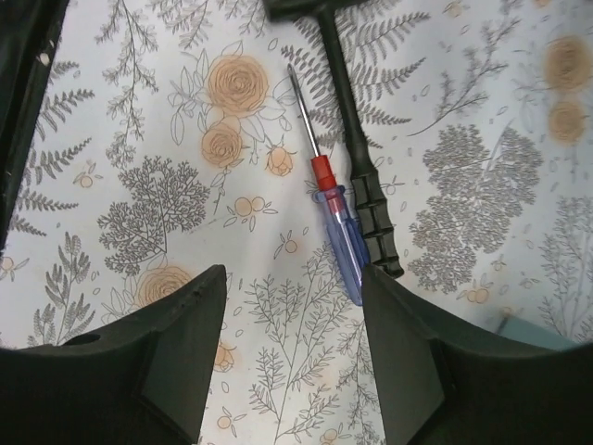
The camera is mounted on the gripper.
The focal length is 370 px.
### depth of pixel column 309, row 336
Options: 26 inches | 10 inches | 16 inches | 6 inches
10 inches

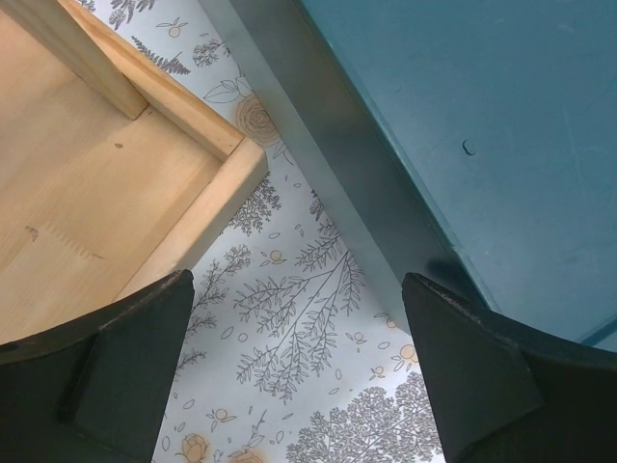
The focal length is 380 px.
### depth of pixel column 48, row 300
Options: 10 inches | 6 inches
10 inches

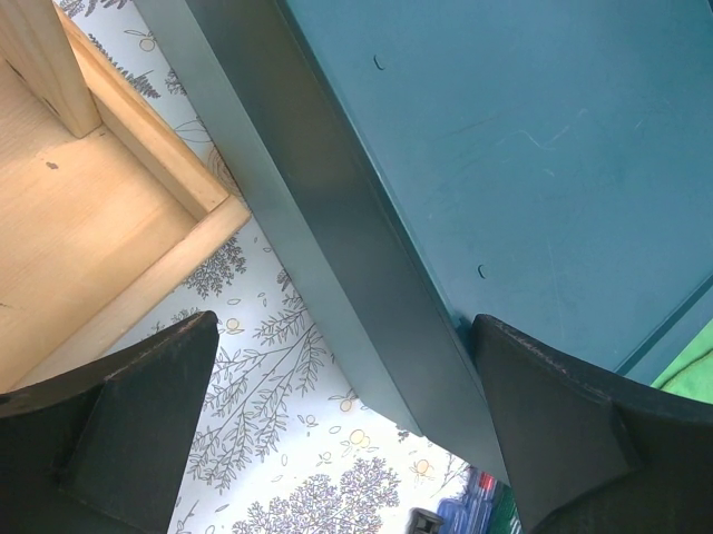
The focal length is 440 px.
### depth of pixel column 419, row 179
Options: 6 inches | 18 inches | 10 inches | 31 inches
6 inches

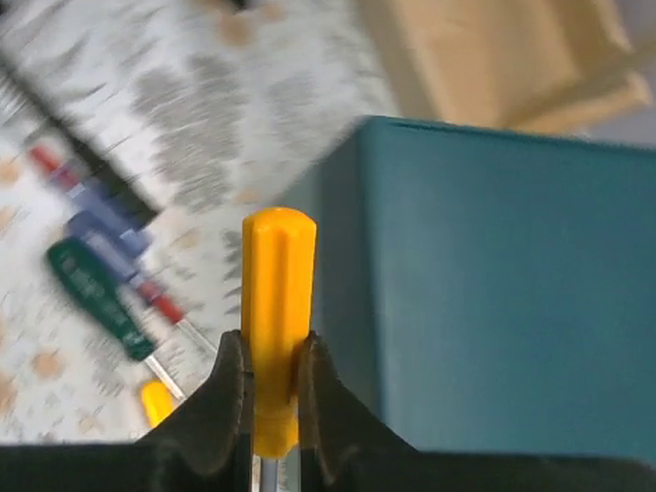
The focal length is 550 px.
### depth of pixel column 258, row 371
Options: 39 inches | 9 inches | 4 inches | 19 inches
4 inches

